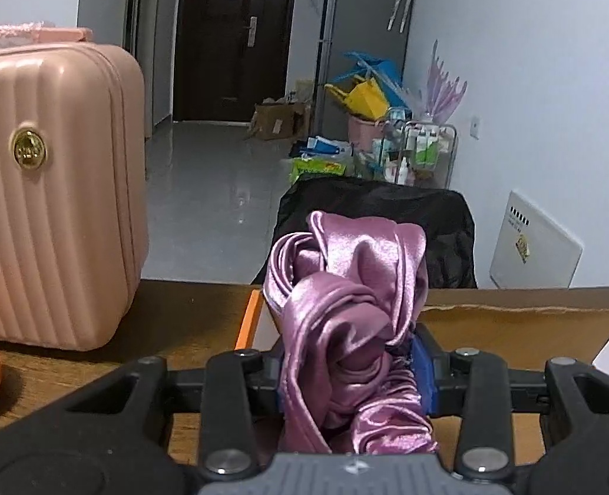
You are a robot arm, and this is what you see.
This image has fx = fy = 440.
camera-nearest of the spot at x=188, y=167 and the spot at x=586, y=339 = The spot at x=586, y=339
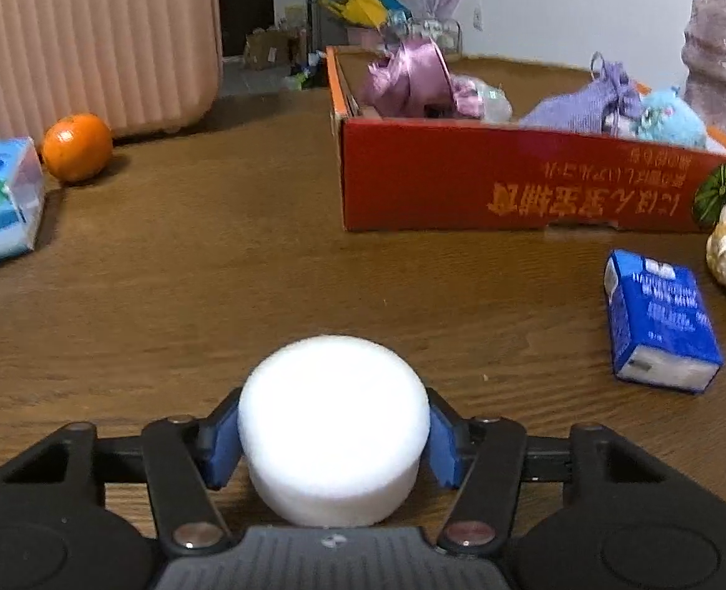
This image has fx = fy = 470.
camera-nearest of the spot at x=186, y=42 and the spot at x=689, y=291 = The spot at x=689, y=291
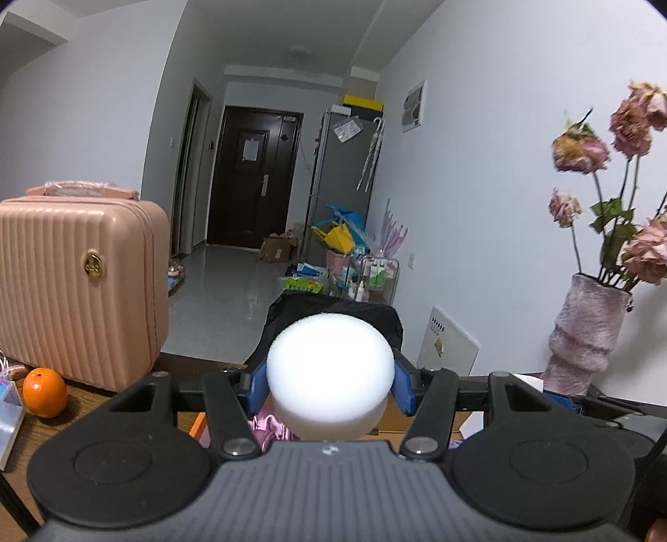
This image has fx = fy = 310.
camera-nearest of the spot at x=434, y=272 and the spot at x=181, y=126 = The spot at x=434, y=272
